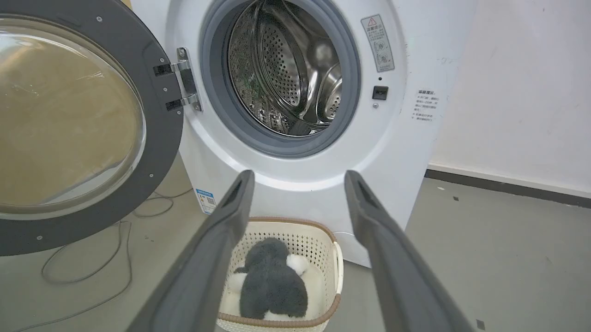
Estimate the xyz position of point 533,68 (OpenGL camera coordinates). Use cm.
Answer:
(70.3, 28.6, -62.3)

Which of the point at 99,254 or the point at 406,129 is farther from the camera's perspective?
the point at 99,254

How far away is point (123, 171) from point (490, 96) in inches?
39.96

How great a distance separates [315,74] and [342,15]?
1.456 ft

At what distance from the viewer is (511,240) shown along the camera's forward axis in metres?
0.666

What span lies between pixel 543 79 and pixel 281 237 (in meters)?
0.896

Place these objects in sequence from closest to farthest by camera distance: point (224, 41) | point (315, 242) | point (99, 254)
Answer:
point (224, 41) < point (315, 242) < point (99, 254)

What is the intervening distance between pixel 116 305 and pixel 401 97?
0.810 meters

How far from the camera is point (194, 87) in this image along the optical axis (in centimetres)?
50.7

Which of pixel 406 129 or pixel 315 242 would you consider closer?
pixel 406 129

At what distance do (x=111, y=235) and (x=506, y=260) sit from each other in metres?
1.239

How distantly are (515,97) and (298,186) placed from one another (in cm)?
74.6

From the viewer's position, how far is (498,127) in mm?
734

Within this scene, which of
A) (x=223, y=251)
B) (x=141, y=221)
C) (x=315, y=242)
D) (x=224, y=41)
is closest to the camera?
(x=223, y=251)

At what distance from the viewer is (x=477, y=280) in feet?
1.882

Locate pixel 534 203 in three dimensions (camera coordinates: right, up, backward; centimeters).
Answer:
(88.1, -14.1, -78.3)

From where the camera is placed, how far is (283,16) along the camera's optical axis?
0.719m

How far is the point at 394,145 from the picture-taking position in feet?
1.267

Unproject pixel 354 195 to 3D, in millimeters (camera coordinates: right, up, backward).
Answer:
(25, -13, -94)

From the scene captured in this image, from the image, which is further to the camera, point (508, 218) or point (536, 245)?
point (508, 218)

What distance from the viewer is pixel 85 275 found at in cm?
62.5

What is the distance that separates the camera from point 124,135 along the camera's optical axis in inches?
16.31

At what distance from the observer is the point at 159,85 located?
447mm
